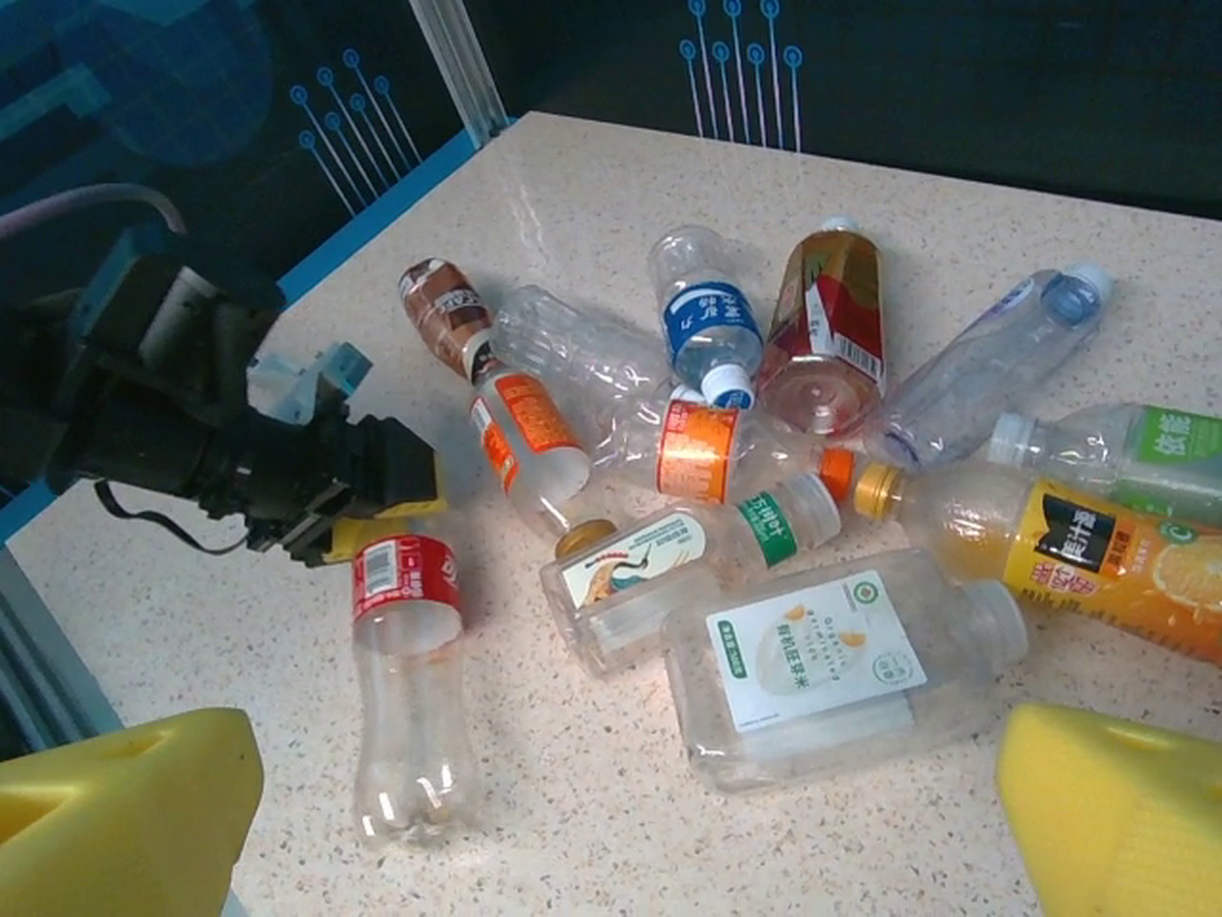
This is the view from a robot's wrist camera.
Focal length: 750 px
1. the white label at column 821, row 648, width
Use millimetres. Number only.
57
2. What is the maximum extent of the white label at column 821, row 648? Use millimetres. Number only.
85
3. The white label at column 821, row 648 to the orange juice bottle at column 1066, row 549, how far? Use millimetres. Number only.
119
